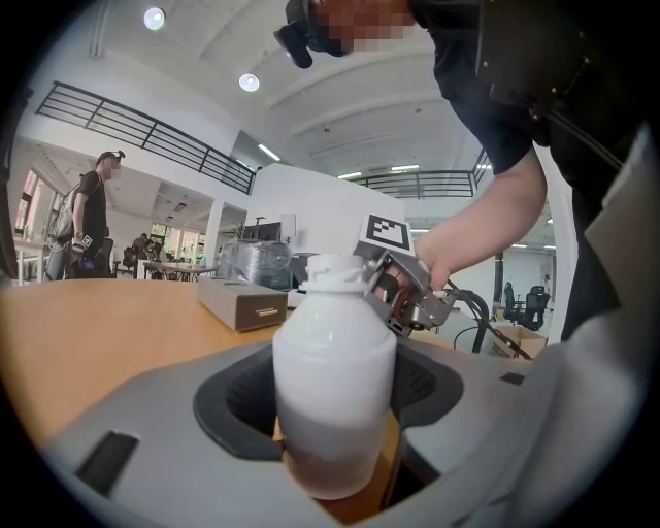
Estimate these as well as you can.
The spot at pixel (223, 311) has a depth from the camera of 33 centimetres.
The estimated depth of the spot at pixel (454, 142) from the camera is 449 centimetres.
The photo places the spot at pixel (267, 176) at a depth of 503 centimetres.
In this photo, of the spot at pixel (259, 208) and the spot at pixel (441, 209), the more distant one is the spot at pixel (259, 208).
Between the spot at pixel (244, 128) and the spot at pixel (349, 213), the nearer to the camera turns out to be the spot at pixel (349, 213).
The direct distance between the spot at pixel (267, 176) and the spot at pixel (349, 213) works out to 369 centimetres.
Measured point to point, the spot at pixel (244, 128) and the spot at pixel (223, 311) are 764 centimetres apart.
